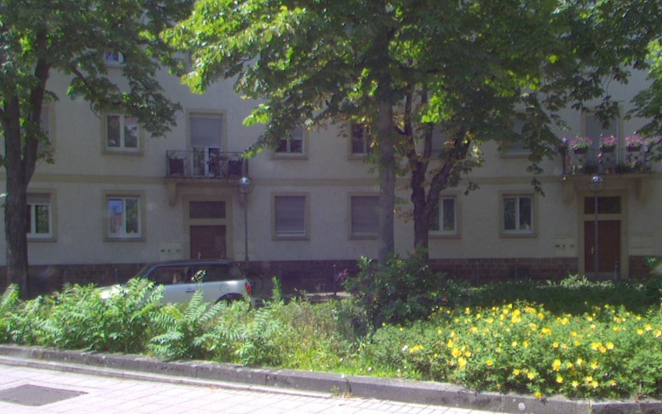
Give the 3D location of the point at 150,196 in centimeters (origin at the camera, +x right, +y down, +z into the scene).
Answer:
(-669, -33, 2284)

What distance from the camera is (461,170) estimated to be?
1980 cm

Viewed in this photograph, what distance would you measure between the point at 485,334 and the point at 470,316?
0.86m

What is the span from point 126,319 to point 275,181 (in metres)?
15.8

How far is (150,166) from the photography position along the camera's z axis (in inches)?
902

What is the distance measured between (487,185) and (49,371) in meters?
19.4

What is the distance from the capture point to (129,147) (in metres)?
23.0

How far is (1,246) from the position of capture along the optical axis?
20885 mm

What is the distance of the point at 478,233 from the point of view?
2432 centimetres

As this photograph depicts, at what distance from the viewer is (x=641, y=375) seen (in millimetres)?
4998

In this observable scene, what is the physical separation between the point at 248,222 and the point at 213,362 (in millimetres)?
16593

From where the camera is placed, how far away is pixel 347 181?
24.3 meters

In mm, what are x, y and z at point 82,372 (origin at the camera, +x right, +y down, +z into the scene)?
(-3201, 2048, 7760)

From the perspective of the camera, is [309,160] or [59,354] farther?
[309,160]

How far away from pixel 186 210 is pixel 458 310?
18027 mm

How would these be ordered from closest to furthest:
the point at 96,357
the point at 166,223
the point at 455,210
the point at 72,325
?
1. the point at 96,357
2. the point at 72,325
3. the point at 166,223
4. the point at 455,210

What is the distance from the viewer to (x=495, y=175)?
961 inches

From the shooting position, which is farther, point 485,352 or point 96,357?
point 96,357

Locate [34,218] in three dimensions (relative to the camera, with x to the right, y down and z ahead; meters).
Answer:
(-10.42, 0.40, 21.57)

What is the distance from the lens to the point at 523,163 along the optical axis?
24358 millimetres

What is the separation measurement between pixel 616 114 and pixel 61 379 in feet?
28.0

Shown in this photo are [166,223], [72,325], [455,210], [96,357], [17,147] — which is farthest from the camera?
[455,210]

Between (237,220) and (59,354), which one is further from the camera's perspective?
(237,220)
